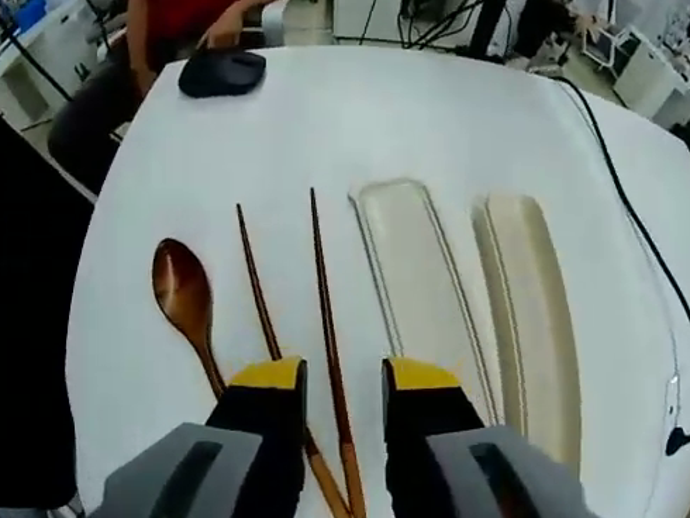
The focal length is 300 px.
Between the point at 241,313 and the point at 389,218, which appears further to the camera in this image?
the point at 389,218

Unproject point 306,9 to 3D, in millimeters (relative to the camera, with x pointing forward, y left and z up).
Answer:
(1772, 306, 2011)

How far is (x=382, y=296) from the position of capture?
7.31 inches

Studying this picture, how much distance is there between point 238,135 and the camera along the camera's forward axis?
230 mm

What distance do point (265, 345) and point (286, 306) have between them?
1.11 inches

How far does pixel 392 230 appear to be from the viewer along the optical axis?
203mm

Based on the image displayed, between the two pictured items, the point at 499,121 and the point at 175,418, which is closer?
the point at 175,418

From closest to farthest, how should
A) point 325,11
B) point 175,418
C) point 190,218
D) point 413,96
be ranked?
1. point 175,418
2. point 190,218
3. point 413,96
4. point 325,11

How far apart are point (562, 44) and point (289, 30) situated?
1.992 meters

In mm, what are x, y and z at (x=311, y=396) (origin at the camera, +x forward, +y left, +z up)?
(163, 19, -82)

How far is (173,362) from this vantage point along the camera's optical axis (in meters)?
0.162

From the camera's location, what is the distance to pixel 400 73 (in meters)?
0.273

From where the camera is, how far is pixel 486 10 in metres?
0.374

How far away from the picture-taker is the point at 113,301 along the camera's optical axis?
0.171 m

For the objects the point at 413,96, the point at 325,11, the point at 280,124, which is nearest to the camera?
the point at 280,124

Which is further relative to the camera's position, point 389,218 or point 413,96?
point 413,96

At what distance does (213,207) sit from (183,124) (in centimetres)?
11.1

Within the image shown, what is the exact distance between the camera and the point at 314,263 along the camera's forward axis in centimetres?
19.2

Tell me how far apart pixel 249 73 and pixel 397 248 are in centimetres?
21.8

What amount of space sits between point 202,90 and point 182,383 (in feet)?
0.876

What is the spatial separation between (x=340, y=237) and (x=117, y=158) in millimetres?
236

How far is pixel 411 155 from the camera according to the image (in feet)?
0.754

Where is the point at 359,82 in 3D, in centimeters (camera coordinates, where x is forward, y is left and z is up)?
(26.3, -1.6, 17.8)
